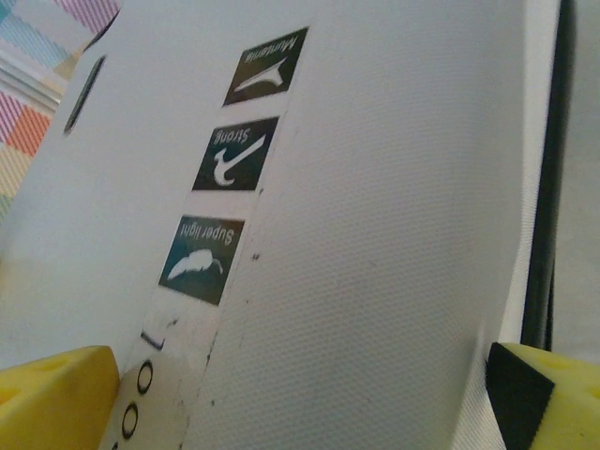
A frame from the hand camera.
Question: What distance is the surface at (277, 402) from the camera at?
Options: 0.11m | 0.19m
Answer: 0.11m

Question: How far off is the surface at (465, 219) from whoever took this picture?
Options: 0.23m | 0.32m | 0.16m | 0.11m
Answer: 0.11m

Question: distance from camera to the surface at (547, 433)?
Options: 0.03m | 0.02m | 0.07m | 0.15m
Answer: 0.07m

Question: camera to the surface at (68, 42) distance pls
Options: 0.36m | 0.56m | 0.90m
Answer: 0.56m

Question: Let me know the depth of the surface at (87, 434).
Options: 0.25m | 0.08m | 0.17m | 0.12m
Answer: 0.08m

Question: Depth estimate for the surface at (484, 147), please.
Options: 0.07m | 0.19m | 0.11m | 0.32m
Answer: 0.11m

